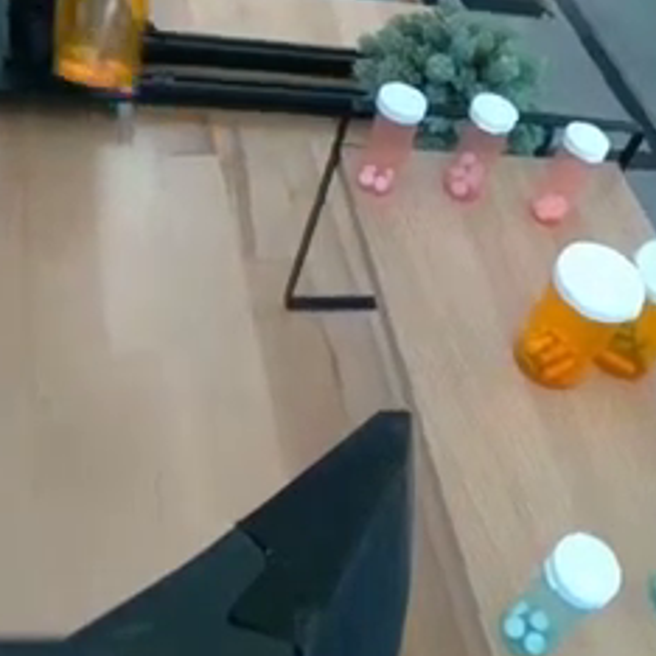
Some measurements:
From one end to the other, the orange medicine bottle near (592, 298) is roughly 8 cm.
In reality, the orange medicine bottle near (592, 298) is 4 cm wide.
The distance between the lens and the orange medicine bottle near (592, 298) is 42 cm.
